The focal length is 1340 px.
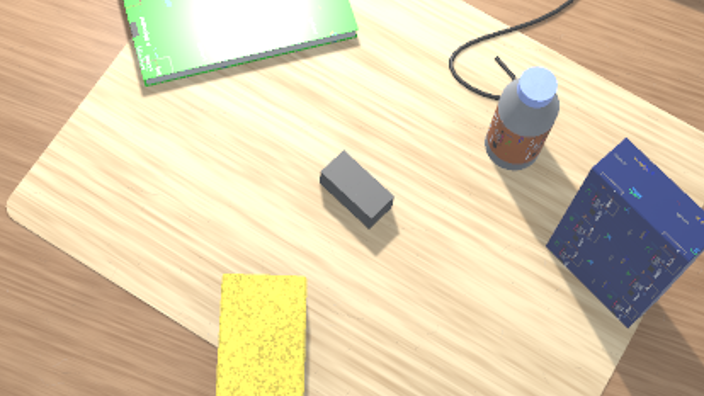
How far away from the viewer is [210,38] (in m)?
1.18

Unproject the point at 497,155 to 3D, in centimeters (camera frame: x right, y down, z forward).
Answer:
(12.4, -3.6, 115.1)

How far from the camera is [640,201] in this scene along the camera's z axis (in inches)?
38.17

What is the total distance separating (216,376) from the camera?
1052mm

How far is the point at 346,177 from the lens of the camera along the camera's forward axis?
3.691 feet

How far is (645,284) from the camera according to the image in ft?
3.40

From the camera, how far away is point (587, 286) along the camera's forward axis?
112.7 centimetres

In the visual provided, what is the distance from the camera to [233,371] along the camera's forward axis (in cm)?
105.2

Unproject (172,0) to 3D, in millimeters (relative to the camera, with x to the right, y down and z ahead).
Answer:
(-160, -176, 1189)

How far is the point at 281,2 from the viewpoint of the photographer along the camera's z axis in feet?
3.92

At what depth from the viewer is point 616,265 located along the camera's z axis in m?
1.05
